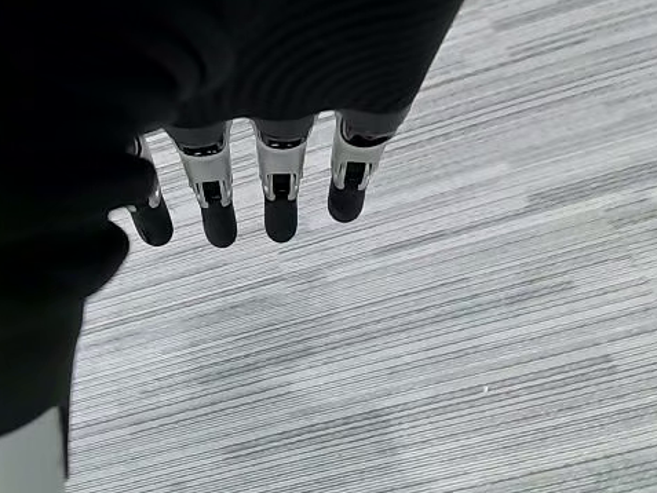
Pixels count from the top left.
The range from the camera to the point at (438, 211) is 66.5 cm.
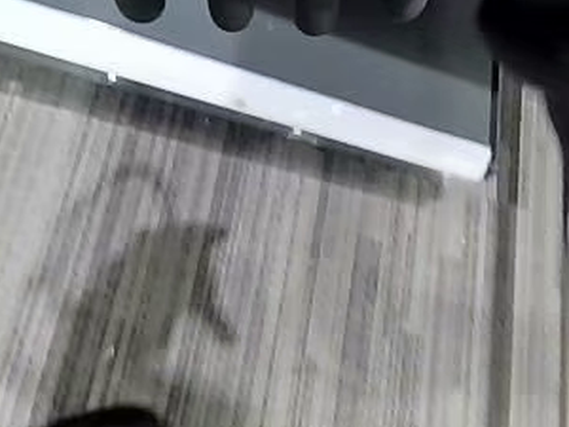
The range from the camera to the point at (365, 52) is 53.3 cm.
